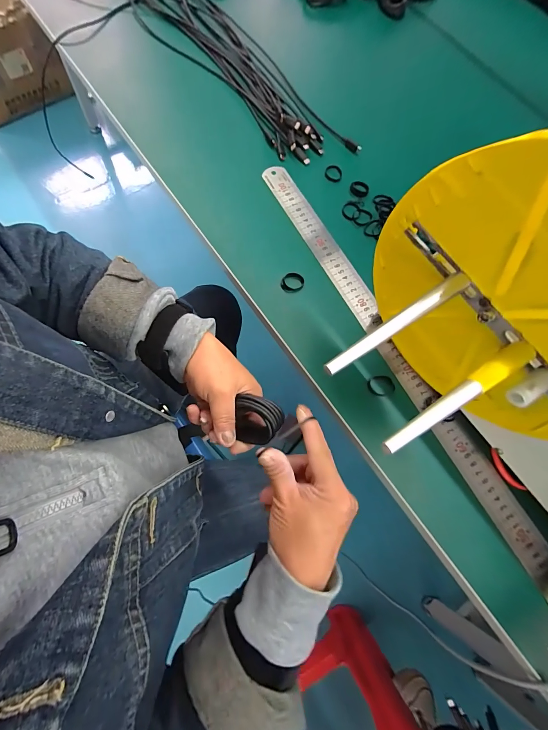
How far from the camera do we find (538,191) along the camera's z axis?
0.168 metres

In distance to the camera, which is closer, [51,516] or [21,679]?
[21,679]

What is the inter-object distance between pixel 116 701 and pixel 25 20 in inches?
85.57

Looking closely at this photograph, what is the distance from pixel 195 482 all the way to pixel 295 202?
1.266 ft

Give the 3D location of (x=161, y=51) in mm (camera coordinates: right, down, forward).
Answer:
(-199, -539, 504)

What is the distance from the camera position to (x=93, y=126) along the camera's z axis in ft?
4.633

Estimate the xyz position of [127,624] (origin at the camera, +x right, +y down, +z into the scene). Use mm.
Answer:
(-87, 151, 171)

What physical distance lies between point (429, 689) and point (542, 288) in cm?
103.5

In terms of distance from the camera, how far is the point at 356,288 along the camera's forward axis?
41.0 cm

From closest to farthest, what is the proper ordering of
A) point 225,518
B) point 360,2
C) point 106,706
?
1. point 106,706
2. point 225,518
3. point 360,2

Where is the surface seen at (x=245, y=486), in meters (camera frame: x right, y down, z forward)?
(-0.055, 0.200, 0.505)

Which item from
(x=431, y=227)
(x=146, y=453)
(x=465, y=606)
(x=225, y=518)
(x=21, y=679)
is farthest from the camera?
(x=465, y=606)

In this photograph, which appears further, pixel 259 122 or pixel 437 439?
pixel 259 122

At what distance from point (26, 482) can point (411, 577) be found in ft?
4.043

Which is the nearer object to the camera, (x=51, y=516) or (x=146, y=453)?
(x=51, y=516)

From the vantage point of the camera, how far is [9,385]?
0.144 metres

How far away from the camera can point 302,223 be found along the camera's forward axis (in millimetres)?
427

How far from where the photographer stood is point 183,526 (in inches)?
9.78

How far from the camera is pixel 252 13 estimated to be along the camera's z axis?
1.900 ft

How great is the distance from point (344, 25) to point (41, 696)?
3.024 ft

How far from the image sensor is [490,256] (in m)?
0.204

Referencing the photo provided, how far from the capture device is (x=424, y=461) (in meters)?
0.374

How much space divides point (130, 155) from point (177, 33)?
1.218m
